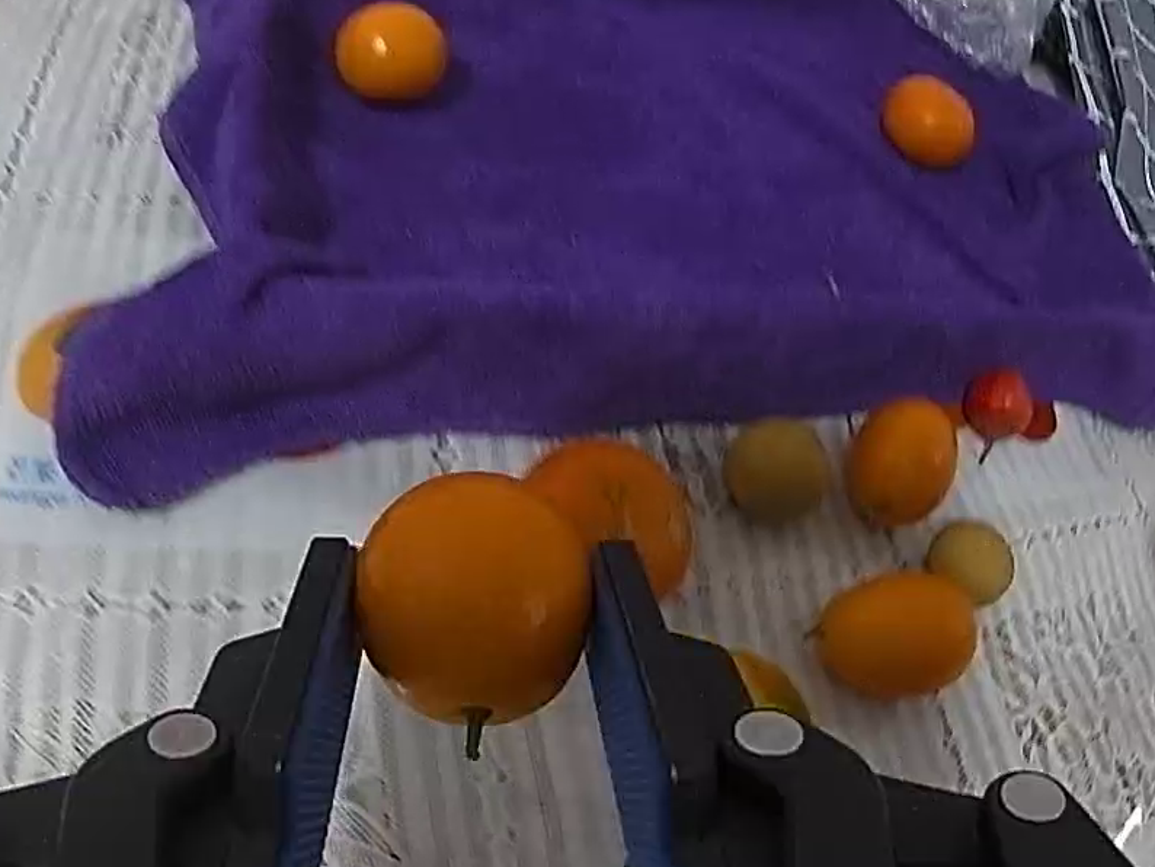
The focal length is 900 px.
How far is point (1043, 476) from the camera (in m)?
0.254
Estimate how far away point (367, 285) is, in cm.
19.4
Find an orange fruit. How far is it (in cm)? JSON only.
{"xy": [610, 488], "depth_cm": 18.4}
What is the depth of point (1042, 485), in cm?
25.1
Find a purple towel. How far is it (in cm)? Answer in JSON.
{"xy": [649, 200], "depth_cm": 28.0}
